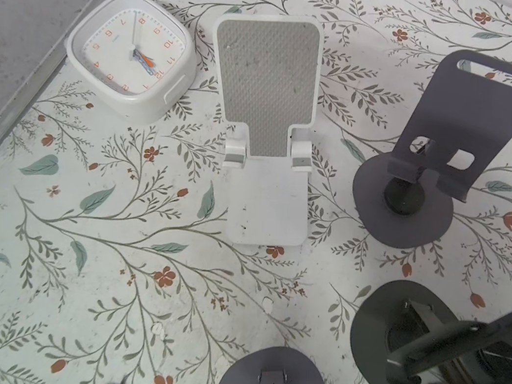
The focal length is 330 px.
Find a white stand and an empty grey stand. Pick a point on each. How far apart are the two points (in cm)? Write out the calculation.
White stand: pixel (267, 89), depth ≈ 21.3 cm
Empty grey stand: pixel (462, 125), depth ≈ 20.1 cm
Gap in the image plane ≈ 12.2 cm
Depth gap = 21.3 - 20.1 = 1.2 cm
Total distance = √(gap in the image plane² + depth gap²) = √(12.2² + 1.2²) = 12.3 cm
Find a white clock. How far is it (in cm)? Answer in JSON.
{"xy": [132, 53], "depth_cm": 28.7}
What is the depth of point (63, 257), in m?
0.266
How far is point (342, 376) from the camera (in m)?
0.238
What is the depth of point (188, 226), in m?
0.273
